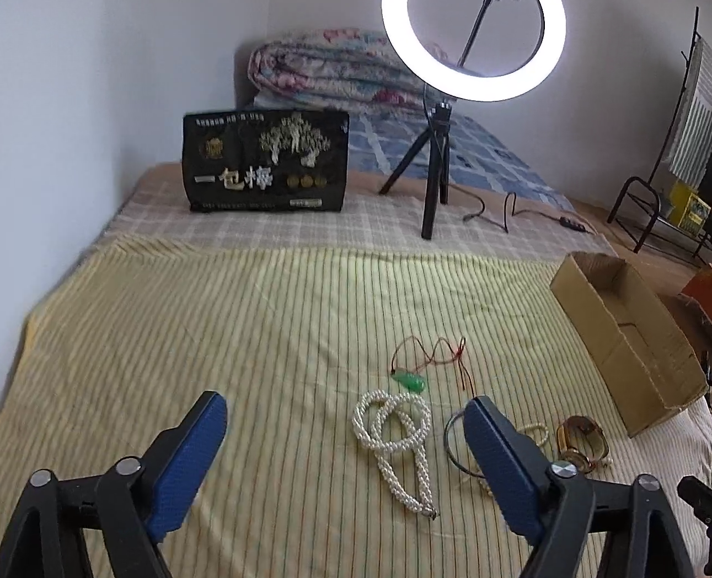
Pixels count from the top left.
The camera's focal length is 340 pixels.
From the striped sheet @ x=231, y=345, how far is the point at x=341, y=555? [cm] approximately 20 centimeters
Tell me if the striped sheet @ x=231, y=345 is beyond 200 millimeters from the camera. yep
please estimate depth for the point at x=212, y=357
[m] approximately 0.28 meters
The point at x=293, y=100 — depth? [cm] approximately 102 centimeters
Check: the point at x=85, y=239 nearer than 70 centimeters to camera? yep
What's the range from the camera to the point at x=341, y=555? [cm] approximately 18 centimeters
